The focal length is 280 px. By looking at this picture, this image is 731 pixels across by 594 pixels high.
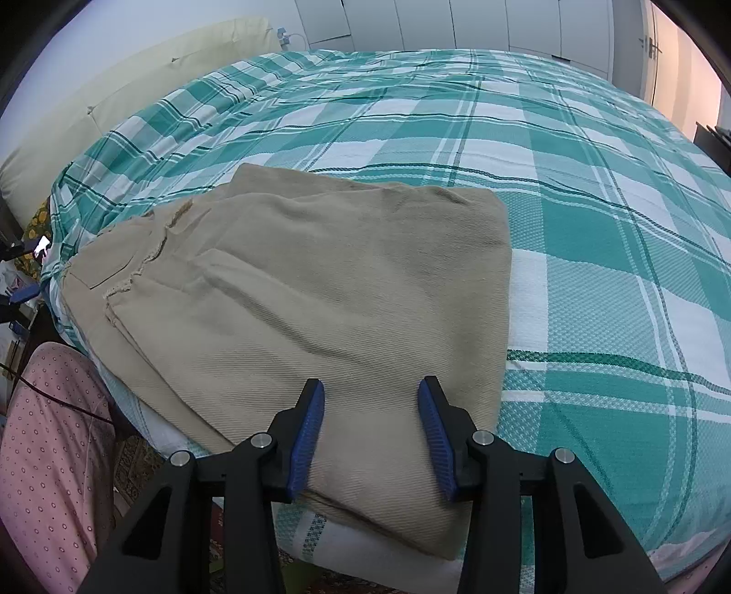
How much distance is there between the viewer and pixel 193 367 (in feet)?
0.438

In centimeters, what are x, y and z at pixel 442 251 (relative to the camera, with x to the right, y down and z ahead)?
(4.2, -3.6, 15.3)

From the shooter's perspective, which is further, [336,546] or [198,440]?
[198,440]

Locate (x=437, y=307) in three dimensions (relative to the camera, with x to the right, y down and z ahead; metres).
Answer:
(0.034, -0.003, 0.138)

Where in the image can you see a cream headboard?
(136, 77)

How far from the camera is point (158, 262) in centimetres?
21.7

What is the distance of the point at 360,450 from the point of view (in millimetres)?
104

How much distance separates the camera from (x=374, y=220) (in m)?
0.175

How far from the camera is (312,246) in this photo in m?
0.170

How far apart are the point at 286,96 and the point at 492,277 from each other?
770 millimetres

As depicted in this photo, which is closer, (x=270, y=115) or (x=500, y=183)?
(x=500, y=183)

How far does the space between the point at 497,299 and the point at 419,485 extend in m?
0.094

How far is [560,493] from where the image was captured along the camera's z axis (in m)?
0.049

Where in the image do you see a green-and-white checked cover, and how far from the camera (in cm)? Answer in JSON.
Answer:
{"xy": [594, 219], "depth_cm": 16.3}

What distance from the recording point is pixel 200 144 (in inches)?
19.78

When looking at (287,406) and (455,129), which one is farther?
(455,129)

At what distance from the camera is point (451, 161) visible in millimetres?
237

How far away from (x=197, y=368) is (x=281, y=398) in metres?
0.056

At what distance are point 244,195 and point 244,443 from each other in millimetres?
220
